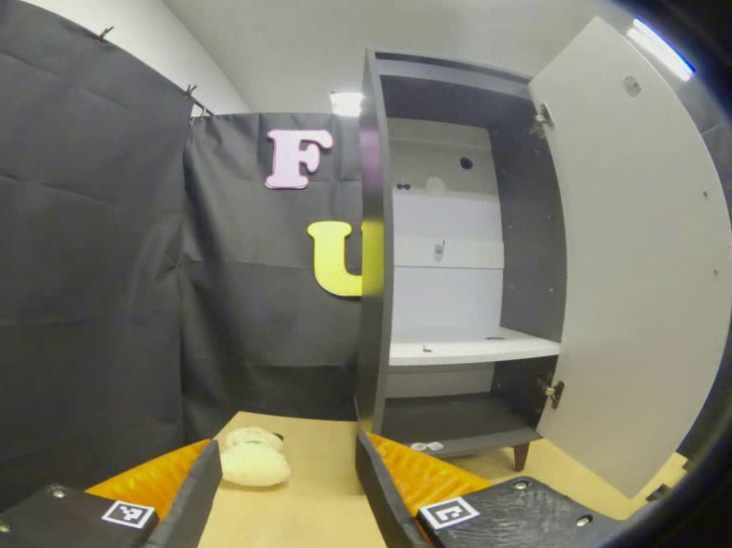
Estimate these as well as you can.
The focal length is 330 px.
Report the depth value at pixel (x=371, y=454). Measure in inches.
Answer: It's 5.1 inches away.
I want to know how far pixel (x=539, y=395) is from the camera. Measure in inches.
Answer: Its depth is about 23.1 inches.
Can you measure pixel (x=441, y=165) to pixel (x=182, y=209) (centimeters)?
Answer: Roughly 100.0 centimeters.
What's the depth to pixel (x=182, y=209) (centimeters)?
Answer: It's 111.7 centimeters away.
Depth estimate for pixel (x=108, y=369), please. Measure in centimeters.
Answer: About 78.5 centimeters from the camera.
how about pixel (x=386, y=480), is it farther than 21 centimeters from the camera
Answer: no
